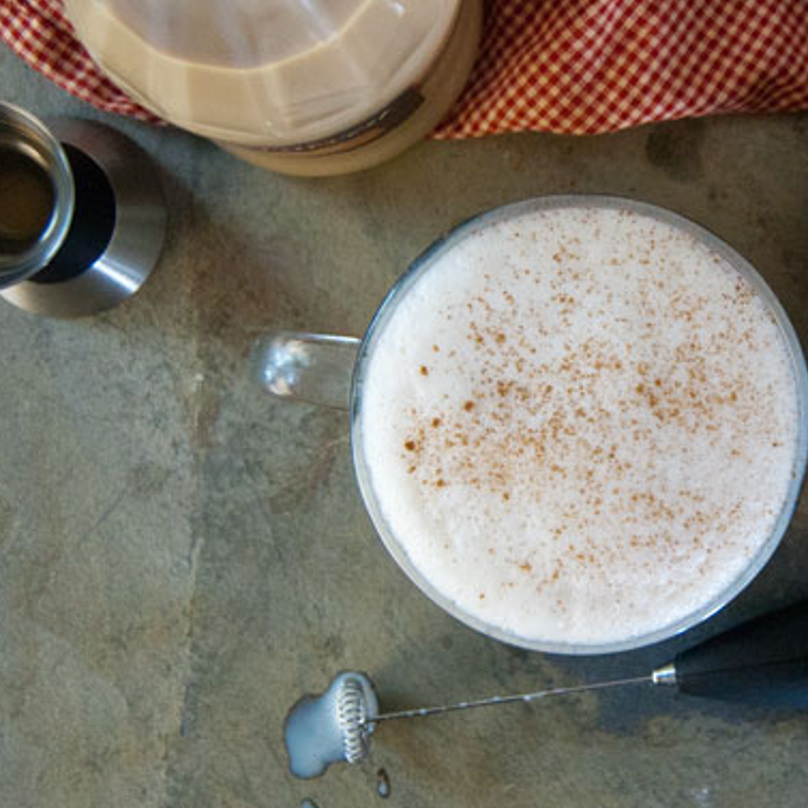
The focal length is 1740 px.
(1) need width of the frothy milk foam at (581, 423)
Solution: 10.2 centimeters.
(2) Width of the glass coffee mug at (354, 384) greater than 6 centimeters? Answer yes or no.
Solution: Yes.
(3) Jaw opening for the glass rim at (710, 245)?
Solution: 10.8 centimeters.
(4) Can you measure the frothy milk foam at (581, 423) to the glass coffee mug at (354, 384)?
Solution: 5.4 centimeters.
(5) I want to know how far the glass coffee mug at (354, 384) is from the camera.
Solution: 40.9 centimeters.
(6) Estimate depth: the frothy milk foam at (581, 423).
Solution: 40.5 centimeters.
